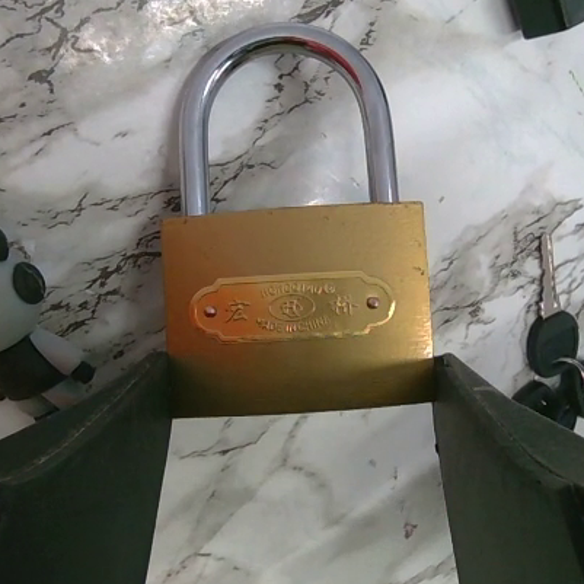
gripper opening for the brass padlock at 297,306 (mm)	61
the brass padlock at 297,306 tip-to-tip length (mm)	100
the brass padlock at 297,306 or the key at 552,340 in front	brass padlock
